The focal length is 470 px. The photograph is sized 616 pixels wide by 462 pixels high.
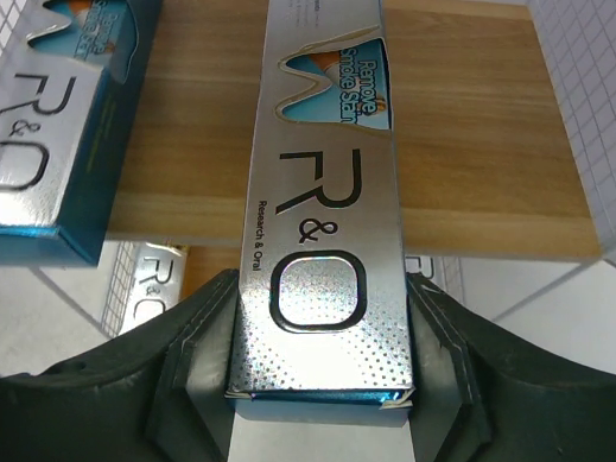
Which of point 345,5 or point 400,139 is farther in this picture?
point 400,139

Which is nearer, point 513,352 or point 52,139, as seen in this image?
point 513,352

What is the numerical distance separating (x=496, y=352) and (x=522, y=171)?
0.191 metres

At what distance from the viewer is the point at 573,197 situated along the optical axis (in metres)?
0.239

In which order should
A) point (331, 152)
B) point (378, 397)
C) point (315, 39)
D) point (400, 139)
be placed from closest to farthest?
point (378, 397)
point (331, 152)
point (315, 39)
point (400, 139)

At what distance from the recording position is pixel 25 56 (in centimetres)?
20.9

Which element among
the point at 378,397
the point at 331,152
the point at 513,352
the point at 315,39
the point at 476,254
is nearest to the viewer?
the point at 513,352

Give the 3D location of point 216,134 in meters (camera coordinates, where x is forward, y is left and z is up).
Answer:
(0.242, 0.047, 0.050)

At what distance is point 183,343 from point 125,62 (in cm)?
18.8

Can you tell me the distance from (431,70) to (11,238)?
9.08 inches

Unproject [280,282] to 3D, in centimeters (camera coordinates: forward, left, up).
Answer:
(12.8, 0.7, -1.4)

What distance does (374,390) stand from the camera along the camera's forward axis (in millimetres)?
112

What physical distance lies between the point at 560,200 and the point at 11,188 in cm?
25.2

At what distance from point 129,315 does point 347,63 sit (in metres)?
0.302

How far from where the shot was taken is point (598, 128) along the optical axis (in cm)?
23.8

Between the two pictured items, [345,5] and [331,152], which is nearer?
[331,152]

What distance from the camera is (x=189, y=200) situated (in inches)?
8.84

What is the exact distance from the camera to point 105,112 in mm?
210

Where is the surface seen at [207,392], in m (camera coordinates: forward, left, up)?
(0.106, 0.023, -0.036)

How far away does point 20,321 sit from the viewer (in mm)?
435

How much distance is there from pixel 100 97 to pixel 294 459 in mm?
332

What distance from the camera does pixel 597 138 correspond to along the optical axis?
23.7cm

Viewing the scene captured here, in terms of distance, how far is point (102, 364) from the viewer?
77mm
